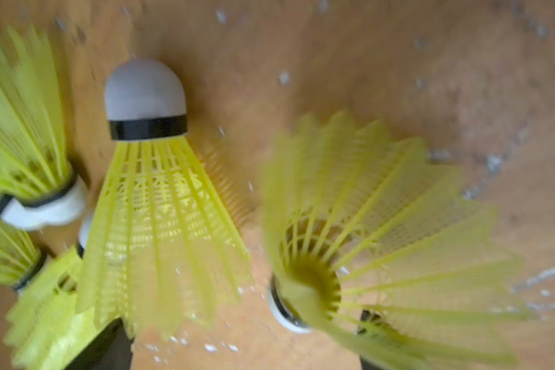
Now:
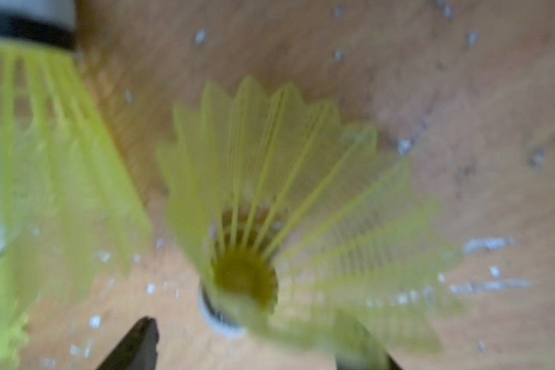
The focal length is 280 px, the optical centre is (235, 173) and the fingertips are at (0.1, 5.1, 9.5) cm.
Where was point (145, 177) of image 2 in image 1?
[234, 197]
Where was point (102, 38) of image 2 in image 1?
[202, 89]
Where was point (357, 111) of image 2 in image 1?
[441, 132]
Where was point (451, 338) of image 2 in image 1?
out of view
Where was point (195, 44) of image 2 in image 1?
[280, 84]
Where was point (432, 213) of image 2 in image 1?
[529, 227]
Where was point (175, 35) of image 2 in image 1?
[262, 78]
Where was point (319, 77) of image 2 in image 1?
[400, 103]
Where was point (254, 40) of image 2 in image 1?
[335, 76]
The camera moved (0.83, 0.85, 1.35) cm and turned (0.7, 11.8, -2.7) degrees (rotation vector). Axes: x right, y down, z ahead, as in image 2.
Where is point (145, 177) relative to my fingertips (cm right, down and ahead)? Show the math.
Match in image 1: (234, 197)
Lens distortion: small
Corrected for the turn = (234, 197) rotated by (-0.7, -11.8, 2.7) degrees = (174, 200)
Disparity in x = 174 - 145 = 29 px
Pixels from centre = 174 - 235 = -61 px
Depth = (focal length * move right - pixels from centre * move ahead) / disparity = (280 * 0.83 - (-61) * 1.35) / 29 = (232.4 - (-82.35)) / 29 = 314.75 / 29 = 10.9 cm
Right of the camera = (x - centre x) * depth / focal length = (145 - 235) * 10.9 / 280 = -3.5 cm
Down from the camera = (y - centre y) * depth / focal length = (177 - 173) * 10.9 / 280 = 0.2 cm
Offset = (right, down, depth) - fingertips = (-3.5, 0.2, 10.9) - (0.1, 5.1, 9.5) = (-3.6, -4.9, 1.4) cm
If I closed now, would that point be between the fingertips? no
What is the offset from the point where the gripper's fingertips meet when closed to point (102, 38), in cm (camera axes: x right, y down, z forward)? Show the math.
Match in image 1: (202, 89)
Lens distortion: small
Corrected for the turn = (202, 89) rotated by (-0.7, -11.8, 2.7) degrees = (146, 86)
Disparity in y = 86 - 38 = 48 px
Pixels from centre = 86 - 173 = -87 px
Depth = (focal length * move down - pixels from centre * move ahead) / disparity = (280 * 0.85 - (-87) * 1.35) / 48 = (238 - (-117.45)) / 48 = 355.45 / 48 = 7.4 cm
Right of the camera ~ -3.5 cm
Down from the camera ~ -3.3 cm
Offset = (right, down, depth) - fingertips = (-3.5, -3.3, 7.4) - (0.1, 5.1, 9.5) = (-3.6, -8.4, -2.1) cm
If I closed now, would that point be between the fingertips? no
